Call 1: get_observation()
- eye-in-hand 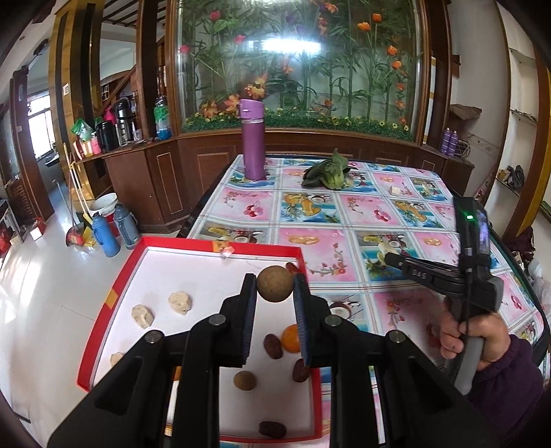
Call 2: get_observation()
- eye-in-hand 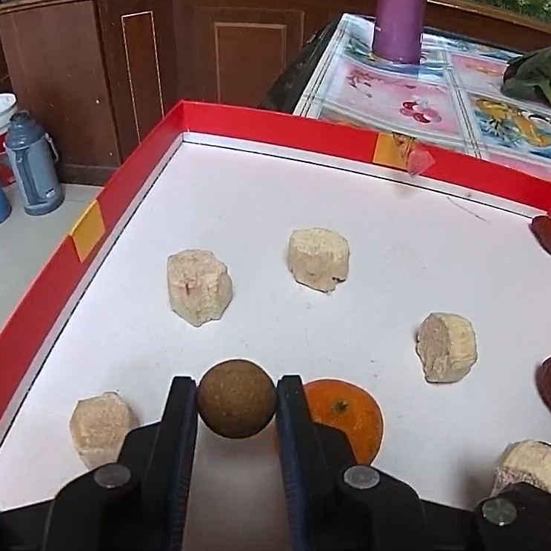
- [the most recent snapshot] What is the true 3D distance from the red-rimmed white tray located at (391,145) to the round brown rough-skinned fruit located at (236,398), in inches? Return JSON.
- {"result_in": 8.2}
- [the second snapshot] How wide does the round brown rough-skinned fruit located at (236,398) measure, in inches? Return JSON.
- {"result_in": 0.8}
